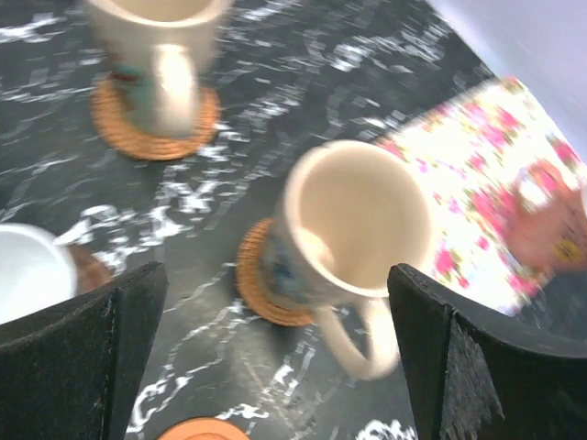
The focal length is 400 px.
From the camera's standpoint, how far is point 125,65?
0.854 ft

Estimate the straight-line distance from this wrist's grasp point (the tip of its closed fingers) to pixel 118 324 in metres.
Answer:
0.058

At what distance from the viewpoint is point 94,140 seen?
341 mm

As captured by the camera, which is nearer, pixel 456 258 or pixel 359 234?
pixel 359 234

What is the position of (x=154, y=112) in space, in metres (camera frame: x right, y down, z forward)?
(-0.108, -0.083, 0.308)

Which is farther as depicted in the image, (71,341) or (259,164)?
(259,164)

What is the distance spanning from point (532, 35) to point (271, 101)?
13.71 inches

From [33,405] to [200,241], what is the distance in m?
0.268

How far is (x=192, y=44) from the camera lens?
24.8 centimetres

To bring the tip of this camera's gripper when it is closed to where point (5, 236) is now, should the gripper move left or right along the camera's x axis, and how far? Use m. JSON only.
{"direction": "left", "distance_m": 0.148}

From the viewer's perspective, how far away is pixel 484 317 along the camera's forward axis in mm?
91

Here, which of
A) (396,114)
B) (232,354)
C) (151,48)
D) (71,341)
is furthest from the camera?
(396,114)

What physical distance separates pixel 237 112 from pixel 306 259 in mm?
233

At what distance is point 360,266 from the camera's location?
250 millimetres

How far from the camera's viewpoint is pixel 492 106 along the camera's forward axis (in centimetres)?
49.5

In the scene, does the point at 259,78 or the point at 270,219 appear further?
the point at 259,78

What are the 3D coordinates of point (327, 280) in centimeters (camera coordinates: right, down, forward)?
(1.8, 3.1, 20.3)

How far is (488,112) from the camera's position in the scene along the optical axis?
0.490m

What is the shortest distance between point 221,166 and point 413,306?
0.913 ft

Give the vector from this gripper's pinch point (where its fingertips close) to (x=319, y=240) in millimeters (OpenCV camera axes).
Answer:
(24, -5, 118)

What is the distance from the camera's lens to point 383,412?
335 millimetres

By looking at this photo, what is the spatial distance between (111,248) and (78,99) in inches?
5.51

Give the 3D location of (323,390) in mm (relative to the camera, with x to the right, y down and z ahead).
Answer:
(25, 141, 327)

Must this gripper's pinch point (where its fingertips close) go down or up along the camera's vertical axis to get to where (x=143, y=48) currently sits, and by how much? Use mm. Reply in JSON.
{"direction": "up", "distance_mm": 122}

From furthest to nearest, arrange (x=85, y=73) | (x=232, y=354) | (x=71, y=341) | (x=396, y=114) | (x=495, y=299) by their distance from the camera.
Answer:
(x=396, y=114), (x=495, y=299), (x=85, y=73), (x=232, y=354), (x=71, y=341)

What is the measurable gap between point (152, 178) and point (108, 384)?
0.265 metres

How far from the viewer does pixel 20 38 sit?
352mm
